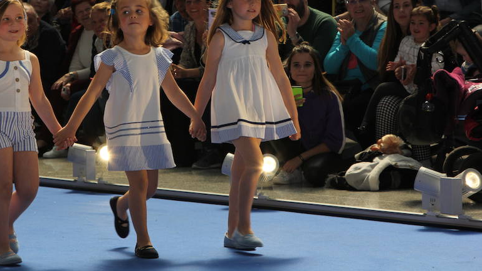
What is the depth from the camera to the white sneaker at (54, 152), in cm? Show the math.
Edges: (42, 154), (67, 153)
True size across the view ≈ 21.6 cm
Apparent size = √((67 − 42)² + (154 − 153)²) = 25 px
Focal length ≈ 1700 px
Depth = focal length × true size ÷ apparent size = 1700 × 21.6 ÷ 25 = 1468.8 cm
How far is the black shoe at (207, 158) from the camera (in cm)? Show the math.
Edges: (192, 164), (222, 160)
True size across the view ≈ 24.2 cm
Apparent size = √((222 − 192)² + (164 − 160)²) = 30 px
Depth = focal length × true size ÷ apparent size = 1700 × 24.2 ÷ 30 = 1371.3 cm
